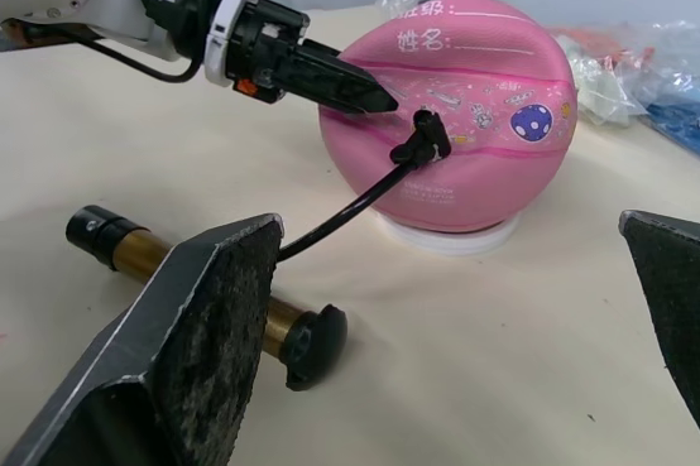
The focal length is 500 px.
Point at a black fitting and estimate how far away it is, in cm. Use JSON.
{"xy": [96, 229], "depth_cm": 28.8}
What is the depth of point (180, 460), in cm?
6.0
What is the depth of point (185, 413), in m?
0.061
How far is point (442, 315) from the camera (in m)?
0.291
